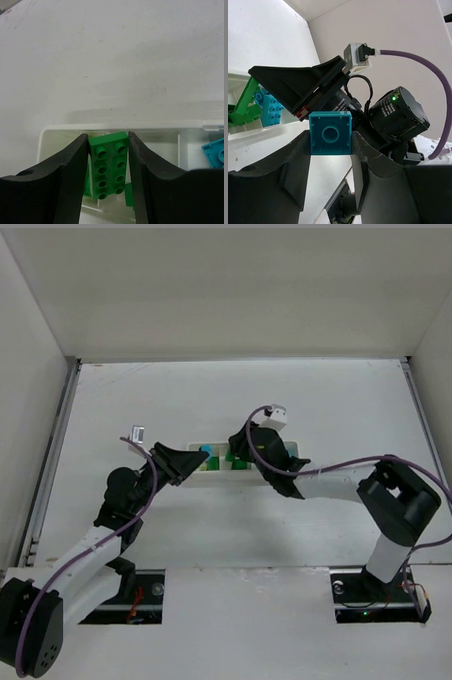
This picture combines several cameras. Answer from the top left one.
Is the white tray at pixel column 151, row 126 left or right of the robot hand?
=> Right.
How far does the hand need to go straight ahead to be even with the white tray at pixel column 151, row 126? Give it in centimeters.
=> Approx. 1.5 cm.
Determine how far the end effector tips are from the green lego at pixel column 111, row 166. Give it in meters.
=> Approx. 0.024 m.
